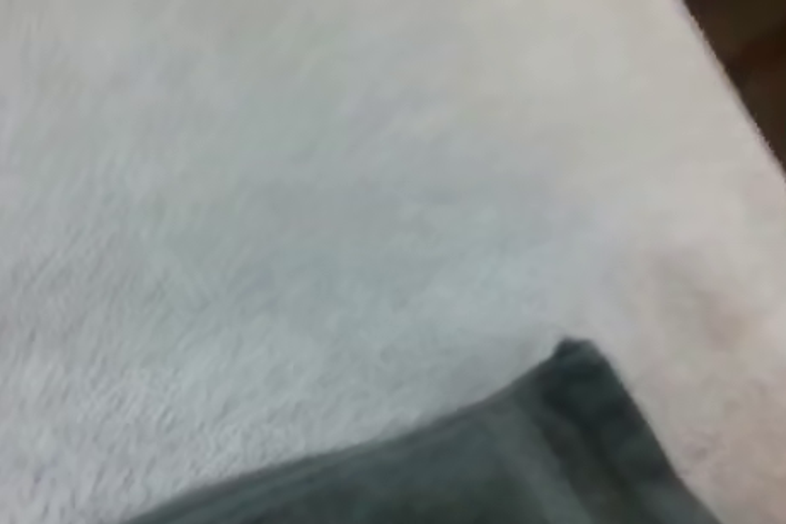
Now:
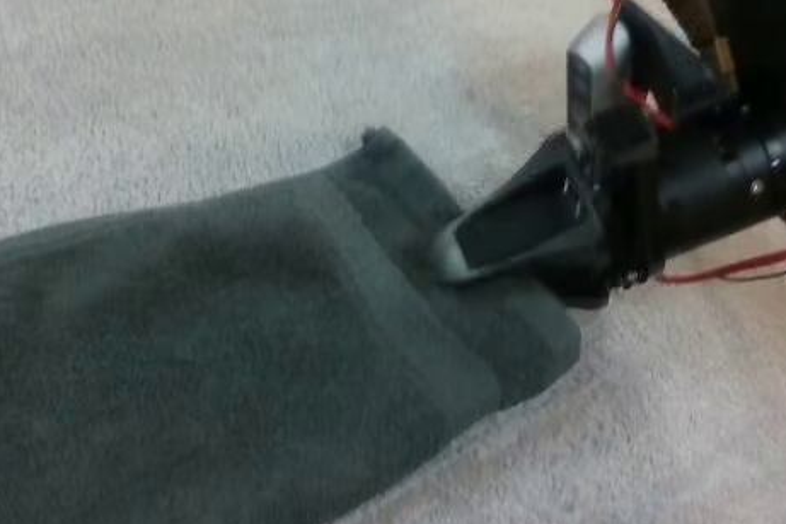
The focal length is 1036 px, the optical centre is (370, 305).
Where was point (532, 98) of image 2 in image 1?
[686, 293]
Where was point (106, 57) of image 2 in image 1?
[252, 220]
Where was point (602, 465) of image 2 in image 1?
out of view
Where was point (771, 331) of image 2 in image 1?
out of view
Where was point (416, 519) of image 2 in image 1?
out of view
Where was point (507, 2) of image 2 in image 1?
[648, 170]
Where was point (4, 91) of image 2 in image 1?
[126, 268]
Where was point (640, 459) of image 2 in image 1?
out of view
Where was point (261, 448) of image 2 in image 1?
out of view
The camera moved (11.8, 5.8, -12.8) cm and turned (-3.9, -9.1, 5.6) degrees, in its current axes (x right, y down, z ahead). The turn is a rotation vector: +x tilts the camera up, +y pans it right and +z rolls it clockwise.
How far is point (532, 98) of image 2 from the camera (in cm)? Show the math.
Match in image 1: (686, 293)
Lens distortion: small
Corrected for the turn = (686, 293) rotated by (3.9, 9.1, -5.6) degrees = (872, 178)
Disparity in x = 872 − 532 = 340 px
Pixels from centre = 872 − 370 = 502 px
Depth = (focal length × move right − pixels from centre × move ahead) / disparity = (1036 × 11.8 − 502 × (-12.8)) / 340 = (12224.8 − (-6425.6)) / 340 = 18650.4 / 340 = 54.9 cm
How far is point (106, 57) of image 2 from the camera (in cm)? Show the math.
Match in image 1: (252, 220)
Lens distortion: small
Corrected for the turn = (252, 220) rotated by (3.9, 9.1, -5.6) degrees = (405, 153)
Disparity in x = 405 − 106 = 299 px
Pixels from centre = 405 − 370 = 35 px
Depth = (focal length × move right − pixels from centre × move ahead) / disparity = (1036 × 11.8 − 35 × (-12.8)) / 299 = (12224.8 − (-448)) / 299 = 12672.8 / 299 = 42.4 cm
